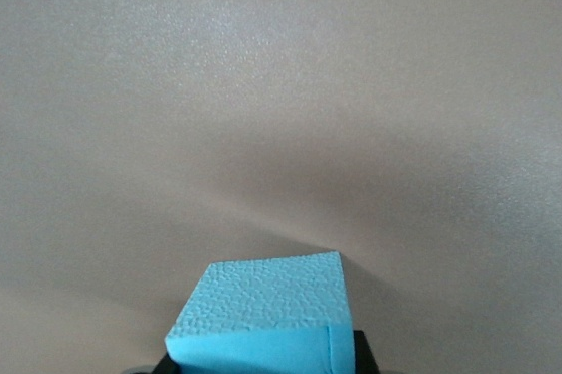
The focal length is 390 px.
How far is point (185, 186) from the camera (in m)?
0.168
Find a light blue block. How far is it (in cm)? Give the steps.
Position in the image: (260, 338)
Endpoints: (179, 364), (353, 348)
Span in pixels = √((353 - 179)² + (364 - 348)²) = 175 px
Physical span ≈ 5.6 cm
Distance = focal length × physical span / span in pixels = 390 × 5.6 / 175 = 12.5 cm
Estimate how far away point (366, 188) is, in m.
0.165
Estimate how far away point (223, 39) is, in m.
0.152
